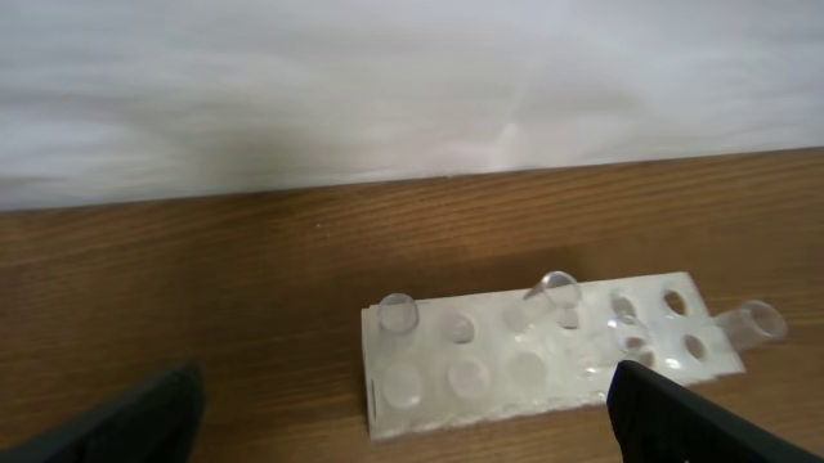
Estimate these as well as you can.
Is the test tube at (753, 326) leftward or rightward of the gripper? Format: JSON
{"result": "right"}
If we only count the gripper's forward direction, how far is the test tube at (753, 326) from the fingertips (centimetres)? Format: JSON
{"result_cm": 9.0}
